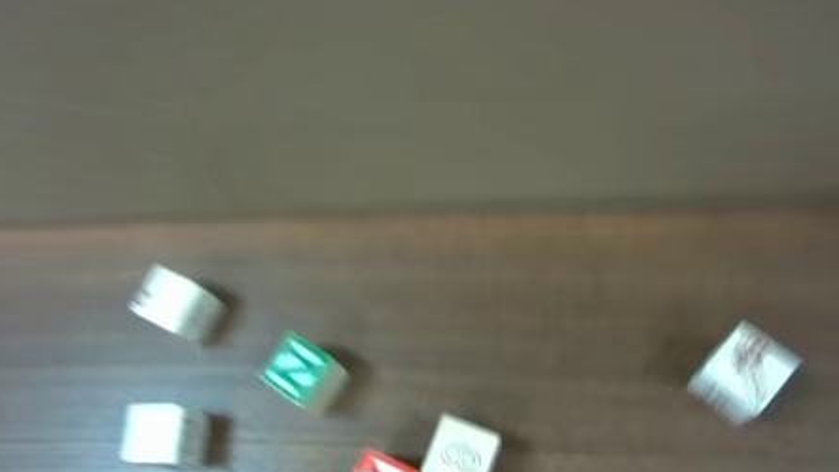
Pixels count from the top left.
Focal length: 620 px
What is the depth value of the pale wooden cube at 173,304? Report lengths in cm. roughly 35.7 cm
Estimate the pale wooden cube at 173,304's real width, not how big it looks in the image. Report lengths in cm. roughly 3.0 cm
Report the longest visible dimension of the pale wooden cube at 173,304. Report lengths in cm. roughly 4.7 cm
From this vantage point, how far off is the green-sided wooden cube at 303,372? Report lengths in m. roughly 0.329 m
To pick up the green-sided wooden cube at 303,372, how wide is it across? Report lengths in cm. roughly 3.9 cm
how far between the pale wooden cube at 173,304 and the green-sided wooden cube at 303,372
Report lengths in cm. roughly 9.3 cm
